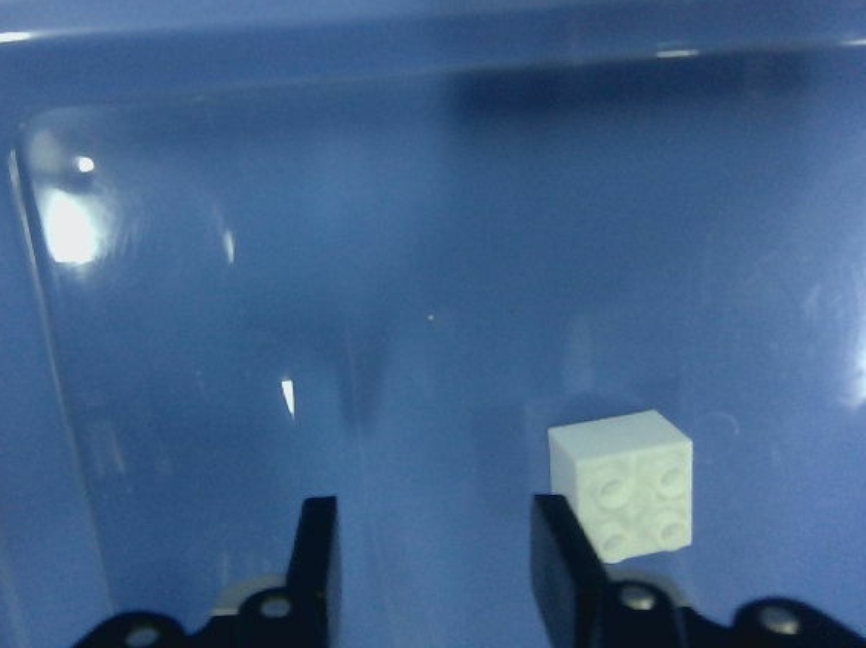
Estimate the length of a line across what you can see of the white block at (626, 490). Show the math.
Actual size ≈ 3.6 cm
Endpoints: (613, 418), (638, 556)
Size in the image = √((638 - 613)² + (556 - 418)²) = 140 px
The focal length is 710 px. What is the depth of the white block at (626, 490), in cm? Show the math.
Distance from the camera = focal length · actual size / size in the image = 710 · 3.6 / 140 = 18.3 cm
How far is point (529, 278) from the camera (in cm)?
18.5
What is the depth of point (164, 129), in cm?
16.2
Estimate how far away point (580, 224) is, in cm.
18.3
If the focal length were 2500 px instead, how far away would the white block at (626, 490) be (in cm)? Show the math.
Distance from the camera = focal length · actual size / size in the image = 2500 · 3.6 / 140 = 64.3 cm
